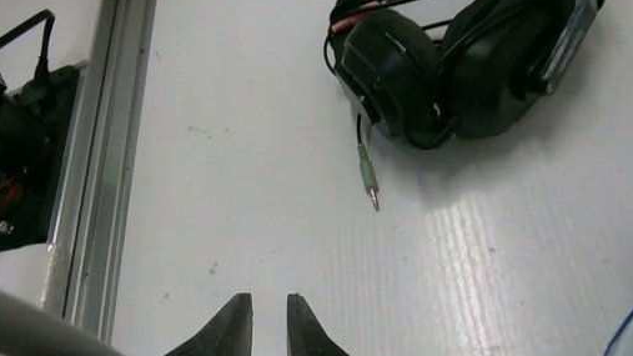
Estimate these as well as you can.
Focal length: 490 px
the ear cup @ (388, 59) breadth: 2 in
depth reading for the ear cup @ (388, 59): 10 in
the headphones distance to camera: 10 in
